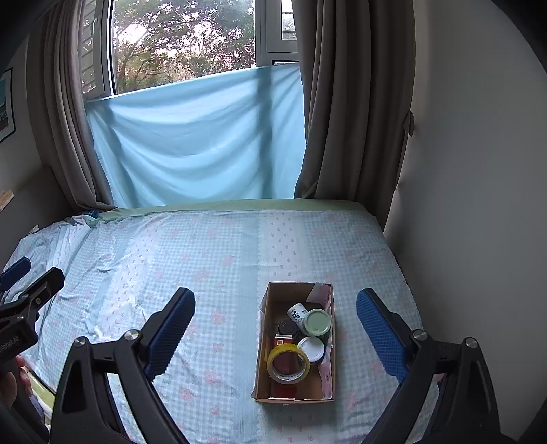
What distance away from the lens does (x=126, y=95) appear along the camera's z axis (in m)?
0.758

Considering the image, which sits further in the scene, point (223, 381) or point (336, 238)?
point (336, 238)

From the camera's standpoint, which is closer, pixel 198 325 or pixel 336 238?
pixel 198 325

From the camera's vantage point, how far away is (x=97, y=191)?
1016 millimetres

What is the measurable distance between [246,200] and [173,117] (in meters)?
0.616

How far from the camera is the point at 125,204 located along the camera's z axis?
49.47 inches

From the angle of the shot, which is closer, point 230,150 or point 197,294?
point 197,294

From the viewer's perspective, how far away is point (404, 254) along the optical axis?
888 millimetres

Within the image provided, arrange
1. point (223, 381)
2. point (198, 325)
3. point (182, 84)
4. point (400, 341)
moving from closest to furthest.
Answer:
1. point (400, 341)
2. point (223, 381)
3. point (198, 325)
4. point (182, 84)

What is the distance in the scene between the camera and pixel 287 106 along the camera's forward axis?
922 millimetres

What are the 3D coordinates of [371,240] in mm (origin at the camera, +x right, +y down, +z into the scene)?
(403, 37, 822)

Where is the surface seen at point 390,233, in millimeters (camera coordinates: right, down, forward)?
(624, 9, 1021)

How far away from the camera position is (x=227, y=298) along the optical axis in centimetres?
65.8

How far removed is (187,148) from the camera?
1.037 m

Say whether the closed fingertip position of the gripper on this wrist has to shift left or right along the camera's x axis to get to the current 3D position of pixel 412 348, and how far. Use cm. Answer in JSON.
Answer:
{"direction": "right", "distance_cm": 5.6}

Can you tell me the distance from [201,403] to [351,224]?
0.872 m

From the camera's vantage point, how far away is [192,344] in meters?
0.536

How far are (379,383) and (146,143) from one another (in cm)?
150.6

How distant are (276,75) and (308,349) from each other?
1.108 meters

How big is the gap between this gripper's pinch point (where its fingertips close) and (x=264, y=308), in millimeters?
435

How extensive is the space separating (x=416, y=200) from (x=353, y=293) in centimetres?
51.8

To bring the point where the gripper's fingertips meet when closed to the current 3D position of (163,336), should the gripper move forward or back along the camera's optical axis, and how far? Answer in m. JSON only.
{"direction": "back", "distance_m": 0.055}

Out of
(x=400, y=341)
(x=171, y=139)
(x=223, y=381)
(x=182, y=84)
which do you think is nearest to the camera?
(x=400, y=341)

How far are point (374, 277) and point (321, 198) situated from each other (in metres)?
0.500

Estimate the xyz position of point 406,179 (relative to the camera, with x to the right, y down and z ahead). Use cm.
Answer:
(61.9, -24.5, 83.9)

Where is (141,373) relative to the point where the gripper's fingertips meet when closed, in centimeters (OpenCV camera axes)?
(-4.7, 1.2, -8.0)

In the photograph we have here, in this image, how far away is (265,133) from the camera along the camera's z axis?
1.018 metres
